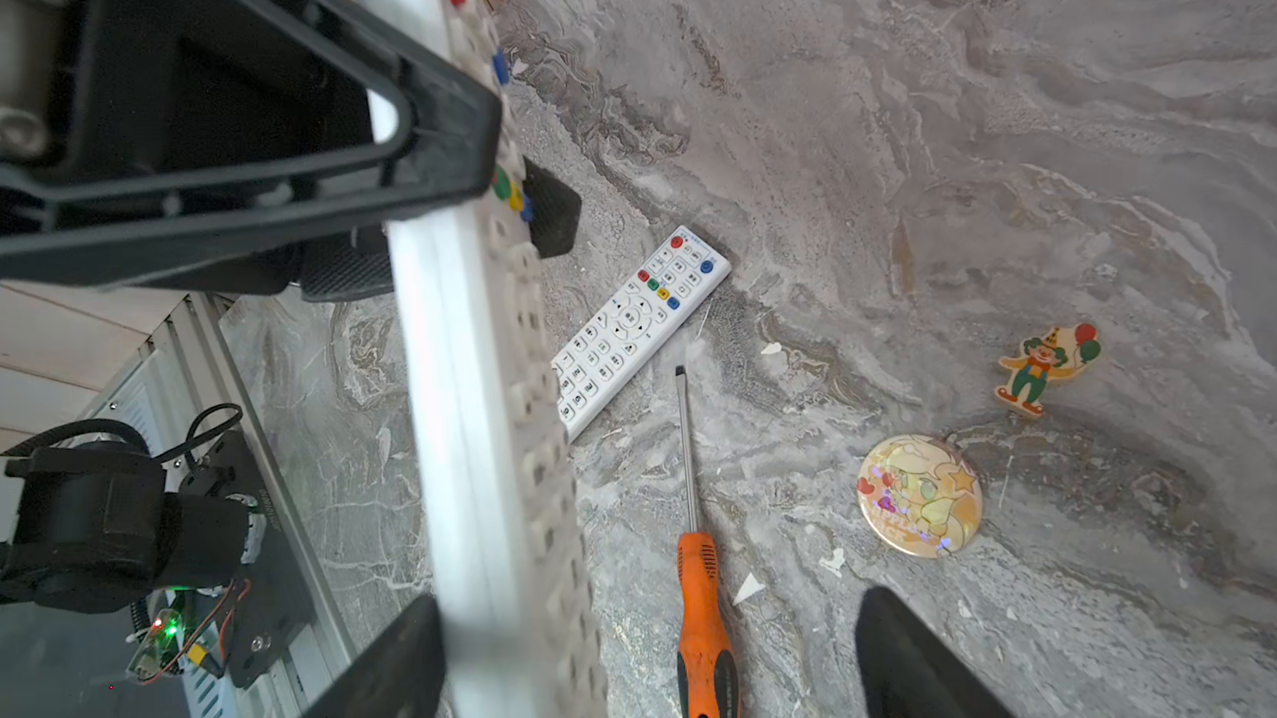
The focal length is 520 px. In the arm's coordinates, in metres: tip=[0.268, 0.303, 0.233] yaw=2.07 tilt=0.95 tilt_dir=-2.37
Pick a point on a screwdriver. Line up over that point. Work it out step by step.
Screwdriver: at (704, 654)
Where the gripper would land: (784, 595)
Gap right in the picture ≈ -0.038 m
Gap up in the picture ≈ -0.024 m
Picture right, in the arm's axes = (cos(yaw), sin(yaw)) = (cos(2.07), sin(2.07)) = (-0.479, 0.878)
Picture up, in the arm's axes = (-sin(yaw), cos(yaw)) = (-0.878, -0.479)
Move = gap right · picture right + gap up · picture up = -0.038 · (-0.479, 0.878) + (-0.024) · (-0.878, -0.479) = (0.039, -0.022) m
Goal = tip + move = (0.268, 0.303) + (0.039, -0.022) = (0.307, 0.281) m
Length of the move = √(0.039² + (-0.022)²) = 0.045 m
Lined up before moving (within 0.02 m)? 0.045 ≥ 0.02, so no
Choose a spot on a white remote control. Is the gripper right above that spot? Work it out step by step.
White remote control: at (683, 270)
Where the gripper would land: (784, 595)
Gap right in the picture ≈ -0.043 m
Gap up in the picture ≈ 0.187 m
Picture right, in the arm's axes = (cos(yaw), sin(yaw)) = (cos(2.07), sin(2.07)) = (-0.479, 0.878)
Picture up, in the arm's axes = (-sin(yaw), cos(yaw)) = (-0.878, -0.479)
Move = gap right · picture right + gap up · picture up = -0.043 · (-0.479, 0.878) + 0.187 · (-0.878, -0.479) = (-0.144, -0.127) m
Goal = tip + move = (0.268, 0.303) + (-0.144, -0.127) = (0.124, 0.176) m
Length of the move = √((-0.144)² + (-0.127)²) = 0.192 m
Lined up (within 0.02 m)? 0.192 ≥ 0.02, so no
